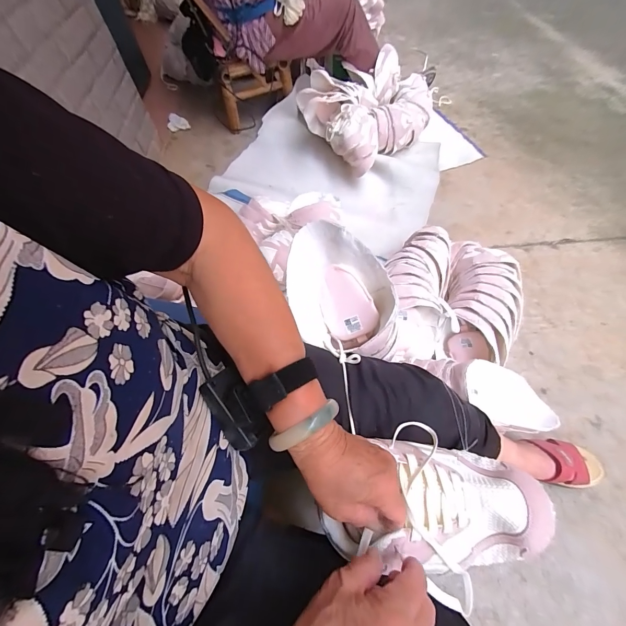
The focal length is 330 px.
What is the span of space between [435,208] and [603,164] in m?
0.59

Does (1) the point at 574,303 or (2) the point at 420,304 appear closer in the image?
(2) the point at 420,304

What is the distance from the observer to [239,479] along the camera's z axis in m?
0.31

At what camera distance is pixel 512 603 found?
0.56m

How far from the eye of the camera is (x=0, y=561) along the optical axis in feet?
0.49

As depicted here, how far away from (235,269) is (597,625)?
822 millimetres

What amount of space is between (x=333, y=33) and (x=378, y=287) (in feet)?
3.54

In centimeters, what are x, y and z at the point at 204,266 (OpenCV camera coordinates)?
(-8.6, -3.7, 25.8)

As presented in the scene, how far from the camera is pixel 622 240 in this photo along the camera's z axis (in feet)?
3.21

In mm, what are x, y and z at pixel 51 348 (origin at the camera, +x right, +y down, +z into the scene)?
(-132, 18, 164)

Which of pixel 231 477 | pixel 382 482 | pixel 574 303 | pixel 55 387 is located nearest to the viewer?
pixel 55 387

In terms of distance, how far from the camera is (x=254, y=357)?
266mm

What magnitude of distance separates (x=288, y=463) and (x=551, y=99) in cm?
181.4

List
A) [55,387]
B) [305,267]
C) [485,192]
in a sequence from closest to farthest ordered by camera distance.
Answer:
[55,387] → [305,267] → [485,192]

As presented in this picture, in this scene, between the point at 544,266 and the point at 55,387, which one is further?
the point at 544,266

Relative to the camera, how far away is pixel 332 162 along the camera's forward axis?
1.31 meters

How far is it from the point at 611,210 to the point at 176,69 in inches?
74.08

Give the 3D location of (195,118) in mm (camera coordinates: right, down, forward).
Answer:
(-552, -916, 1531)

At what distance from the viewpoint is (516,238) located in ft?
3.31

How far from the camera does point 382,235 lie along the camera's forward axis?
3.546 feet

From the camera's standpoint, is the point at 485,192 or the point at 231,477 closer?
the point at 231,477

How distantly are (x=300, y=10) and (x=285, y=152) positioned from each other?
439 mm

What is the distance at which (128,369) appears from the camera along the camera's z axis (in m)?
0.20
